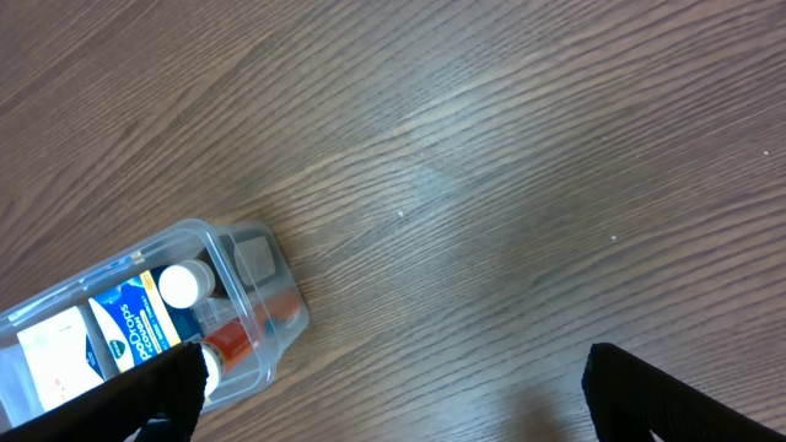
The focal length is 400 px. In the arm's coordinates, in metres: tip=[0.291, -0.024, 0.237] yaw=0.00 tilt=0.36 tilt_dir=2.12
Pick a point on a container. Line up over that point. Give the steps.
Container: at (236, 246)
Going straight down, the gripper lands at: (447, 224)
Offset right in the image ~ -0.156 m
Offset up in the image ~ -0.013 m
Image right, in the arm's axes = (cos(yaw), sin(yaw)) = (cos(0.00), sin(0.00)) = (1.000, 0.000)
Image up, in the arm's axes = (-sin(yaw), cos(yaw)) = (0.000, 1.000)
Move = offset right * image right + offset up * image up = -0.156 * (1.000, 0.000) + (-0.013) * (0.000, 1.000) = (-0.156, -0.013) m
Target = tip + move = (0.291, -0.024) + (-0.156, -0.013) = (0.135, -0.037) m
Length of the move = sqrt((-0.156)**2 + (-0.013)**2) = 0.157 m
Lined up already (within 0.02 m)? 0.157 >= 0.02, so no
